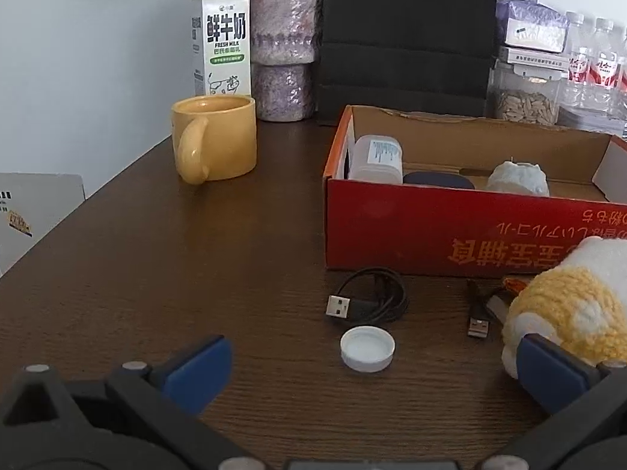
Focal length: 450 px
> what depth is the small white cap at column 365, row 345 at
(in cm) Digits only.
24.5
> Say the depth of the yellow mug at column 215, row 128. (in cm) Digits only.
42.9
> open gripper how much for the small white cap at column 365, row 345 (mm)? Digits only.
29
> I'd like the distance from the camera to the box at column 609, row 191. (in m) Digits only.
0.480
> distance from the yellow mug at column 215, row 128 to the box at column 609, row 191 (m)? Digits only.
0.446
